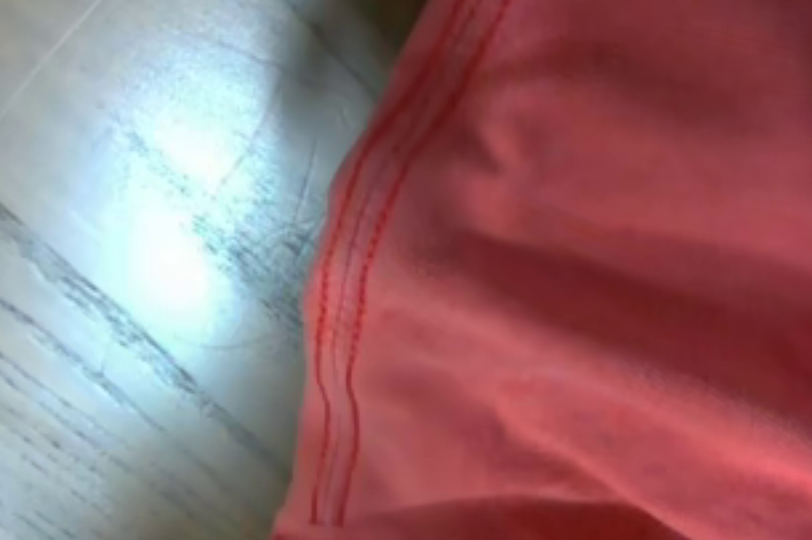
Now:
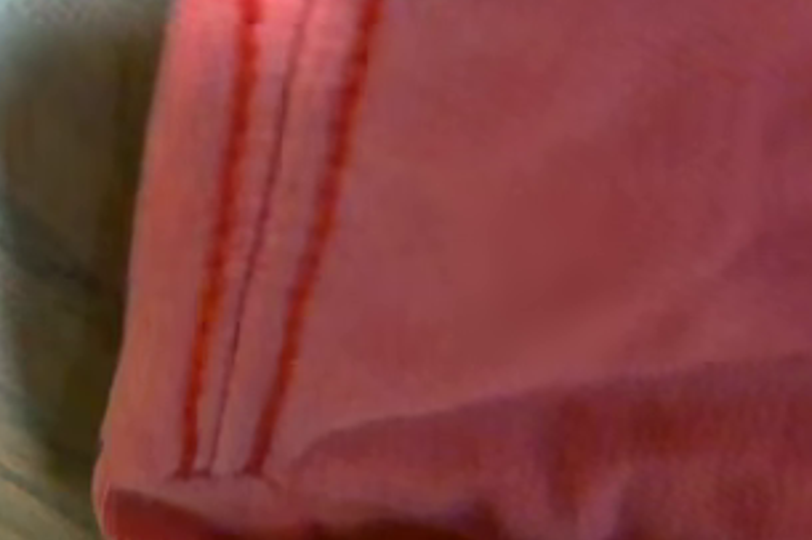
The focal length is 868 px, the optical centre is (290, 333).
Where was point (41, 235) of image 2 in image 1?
[254, 441]
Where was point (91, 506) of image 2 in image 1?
[269, 538]
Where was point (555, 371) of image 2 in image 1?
[447, 493]
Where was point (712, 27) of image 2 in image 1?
[470, 380]
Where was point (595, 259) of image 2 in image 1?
[450, 452]
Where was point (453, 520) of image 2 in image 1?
out of view
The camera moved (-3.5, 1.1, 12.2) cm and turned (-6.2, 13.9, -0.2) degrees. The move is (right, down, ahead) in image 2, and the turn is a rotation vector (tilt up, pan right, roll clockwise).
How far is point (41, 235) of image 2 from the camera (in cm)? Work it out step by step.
Match in image 1: (254, 441)
Lens distortion: small
Corrected for the turn = (254, 441) rotated by (6.2, -13.9, 0.2) degrees = (37, 348)
Disparity in y = 348 - 235 = 113 px
Pixels from centre = 348 - 333 = 15 px
Depth = (focal length · move down - pixels from centre · move ahead) / disparity = (868 · 1.1 - 15 · 12.2) / 113 = (954.8 - 183) / 113 = 771.8 / 113 = 6.8 cm
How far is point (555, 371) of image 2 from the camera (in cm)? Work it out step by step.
Match in image 1: (447, 493)
Lens distortion: small
Corrected for the turn = (447, 493) rotated by (6.2, -13.9, 0.2) degrees = (233, 396)
Disparity in x = 233 - 555 = -322 px
Pixels from centre = 233 - 290 = -57 px
Depth = (focal length · move right - pixels from centre · move ahead) / disparity = (868 · (-3.5) - (-57) · 12.2) / (-322) = (-3038 - (-695.4)) / (-322) = -2342.6 / (-322) = 7.3 cm
